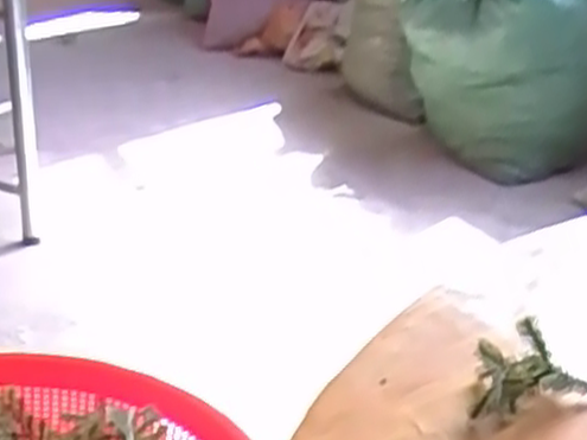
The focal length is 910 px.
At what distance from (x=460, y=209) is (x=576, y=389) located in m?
2.035

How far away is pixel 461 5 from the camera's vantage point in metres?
2.715

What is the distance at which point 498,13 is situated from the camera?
107.80 inches

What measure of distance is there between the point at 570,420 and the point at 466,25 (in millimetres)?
2466

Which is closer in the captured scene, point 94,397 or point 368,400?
point 368,400

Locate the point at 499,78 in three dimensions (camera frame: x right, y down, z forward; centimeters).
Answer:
(63.5, -43.4, 278.8)

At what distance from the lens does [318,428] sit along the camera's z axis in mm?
433

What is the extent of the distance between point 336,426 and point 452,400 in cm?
6.7

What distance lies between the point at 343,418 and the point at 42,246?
1.829 m

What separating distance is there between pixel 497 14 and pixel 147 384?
89.65 inches

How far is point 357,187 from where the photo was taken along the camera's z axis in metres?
2.444

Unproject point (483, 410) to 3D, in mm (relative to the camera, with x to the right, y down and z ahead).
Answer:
(92, 93, 441)

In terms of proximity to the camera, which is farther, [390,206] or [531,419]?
[390,206]

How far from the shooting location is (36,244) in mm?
2159

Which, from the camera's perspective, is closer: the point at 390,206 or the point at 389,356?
the point at 389,356

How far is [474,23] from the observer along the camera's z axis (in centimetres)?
277.2

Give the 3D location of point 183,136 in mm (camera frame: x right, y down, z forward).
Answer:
(-281, -212, 2311)

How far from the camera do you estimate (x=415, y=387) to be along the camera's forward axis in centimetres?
47.4

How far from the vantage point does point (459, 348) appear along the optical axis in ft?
1.637

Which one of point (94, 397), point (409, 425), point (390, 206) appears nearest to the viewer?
point (409, 425)

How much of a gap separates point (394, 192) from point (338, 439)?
2023 millimetres

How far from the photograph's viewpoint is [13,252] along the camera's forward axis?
215.3 centimetres

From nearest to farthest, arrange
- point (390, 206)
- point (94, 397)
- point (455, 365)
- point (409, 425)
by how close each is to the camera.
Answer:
point (409, 425)
point (455, 365)
point (94, 397)
point (390, 206)
